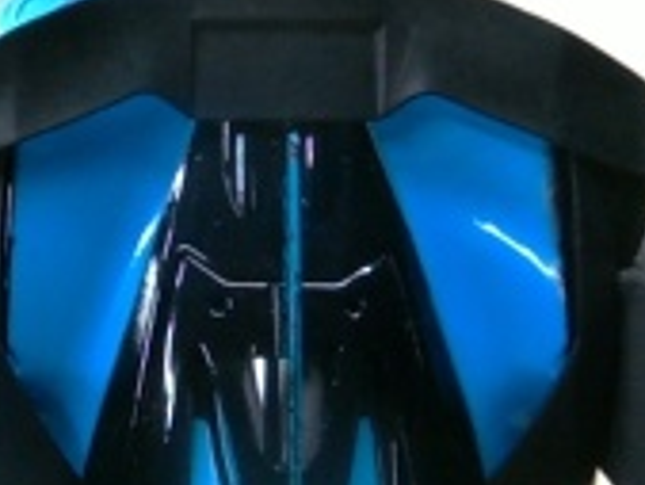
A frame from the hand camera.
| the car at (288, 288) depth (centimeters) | 7 |
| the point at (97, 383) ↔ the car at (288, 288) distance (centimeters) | 2 |
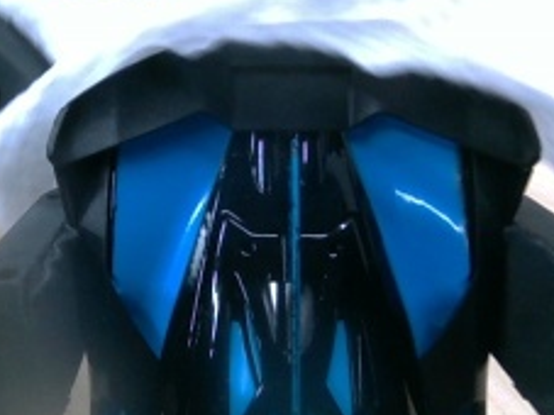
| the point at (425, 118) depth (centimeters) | 7 |
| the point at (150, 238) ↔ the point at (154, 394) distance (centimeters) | 2 |
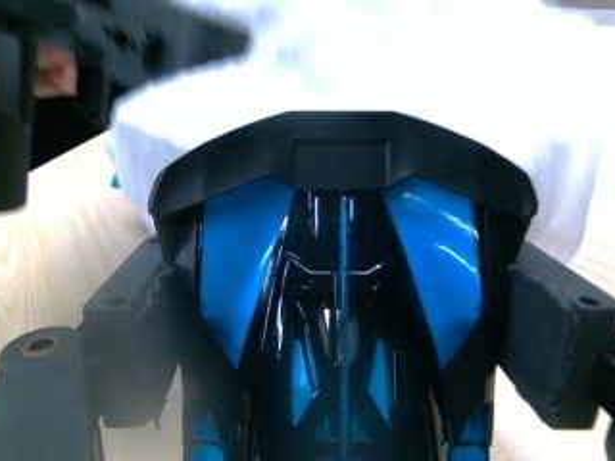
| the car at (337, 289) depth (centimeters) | 7 |
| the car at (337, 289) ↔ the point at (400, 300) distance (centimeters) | 1 |
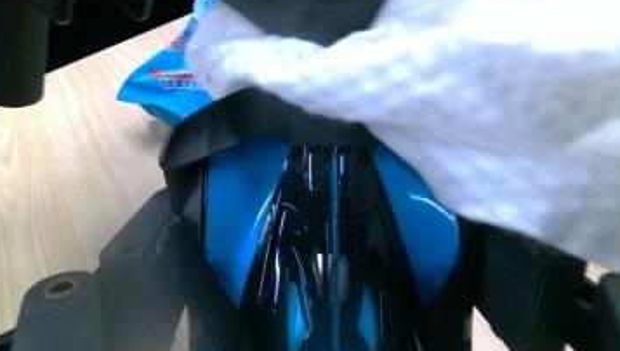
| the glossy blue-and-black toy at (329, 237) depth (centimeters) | 8 |
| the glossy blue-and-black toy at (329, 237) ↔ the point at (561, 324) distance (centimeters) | 4 |
